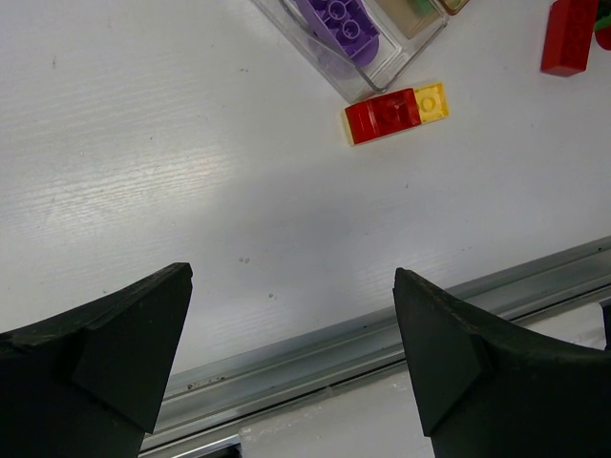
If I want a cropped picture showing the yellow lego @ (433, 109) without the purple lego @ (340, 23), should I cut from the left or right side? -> left
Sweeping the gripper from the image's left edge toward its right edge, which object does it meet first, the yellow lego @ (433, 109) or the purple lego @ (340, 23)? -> the purple lego
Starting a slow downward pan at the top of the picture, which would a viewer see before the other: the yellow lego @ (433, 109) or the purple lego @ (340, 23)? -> the purple lego
